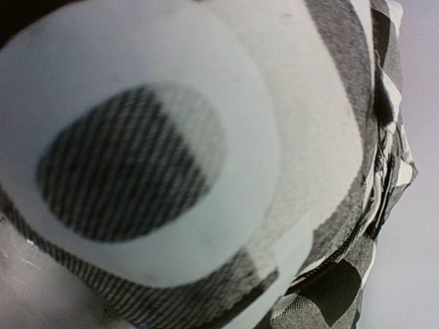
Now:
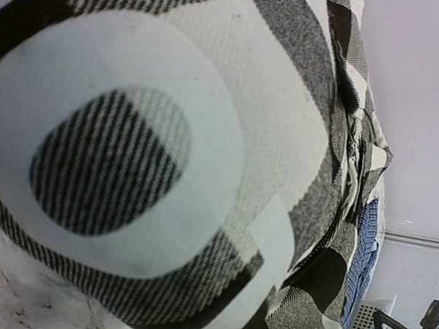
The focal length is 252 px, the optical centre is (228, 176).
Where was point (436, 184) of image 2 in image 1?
[419, 314]
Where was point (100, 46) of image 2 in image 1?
moved
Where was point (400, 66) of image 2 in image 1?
[402, 219]
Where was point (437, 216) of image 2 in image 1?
out of view
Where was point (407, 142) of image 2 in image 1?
[392, 283]
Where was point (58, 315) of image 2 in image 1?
out of view
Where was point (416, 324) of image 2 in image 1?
out of view
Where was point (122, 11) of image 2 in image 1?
moved
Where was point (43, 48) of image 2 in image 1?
moved
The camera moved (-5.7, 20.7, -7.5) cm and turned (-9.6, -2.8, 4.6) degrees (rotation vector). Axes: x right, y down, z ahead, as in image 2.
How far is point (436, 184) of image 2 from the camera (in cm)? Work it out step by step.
Same point in image 1: (419, 314)
Lens distortion: too large to triangulate
Depth ≈ 53.8 cm
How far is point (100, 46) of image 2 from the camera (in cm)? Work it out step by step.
Same point in image 1: it moved, so can't triangulate
Depth ≈ 3.6 cm
